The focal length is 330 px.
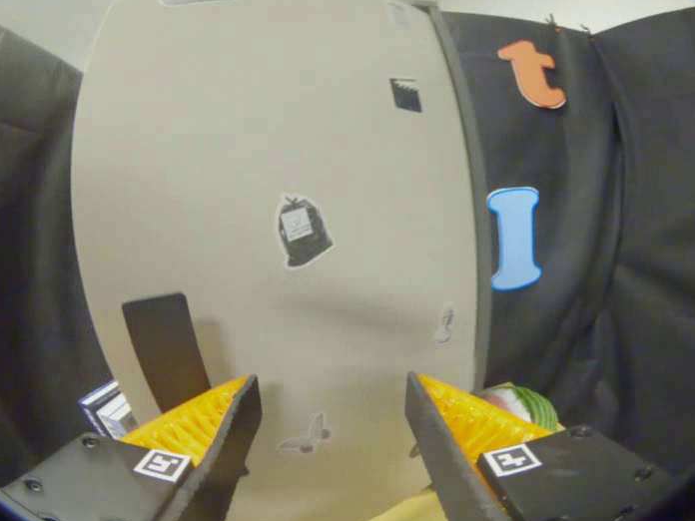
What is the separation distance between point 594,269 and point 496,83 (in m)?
0.714

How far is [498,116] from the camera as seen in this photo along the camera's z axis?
0.748m

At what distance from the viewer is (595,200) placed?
0.757m

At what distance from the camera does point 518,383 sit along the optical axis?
36.97 inches

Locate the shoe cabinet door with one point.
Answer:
(252,177)

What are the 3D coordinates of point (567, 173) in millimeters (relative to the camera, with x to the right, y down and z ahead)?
(639, -282, 759)

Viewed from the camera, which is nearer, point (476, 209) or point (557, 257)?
point (476, 209)

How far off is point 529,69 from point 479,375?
958mm

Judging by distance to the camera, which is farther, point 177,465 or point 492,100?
point 492,100

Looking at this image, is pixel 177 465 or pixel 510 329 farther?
pixel 510 329

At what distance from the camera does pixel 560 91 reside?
0.699m

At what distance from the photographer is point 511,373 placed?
3.043 feet

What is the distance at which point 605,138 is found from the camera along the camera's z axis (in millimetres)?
699

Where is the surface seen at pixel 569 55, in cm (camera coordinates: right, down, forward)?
(73.0, -75.0, 65.5)

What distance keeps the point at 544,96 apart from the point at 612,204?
1.418 feet

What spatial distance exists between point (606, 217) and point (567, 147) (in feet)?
0.909

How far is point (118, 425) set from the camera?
41.5cm

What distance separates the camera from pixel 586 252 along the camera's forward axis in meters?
0.797
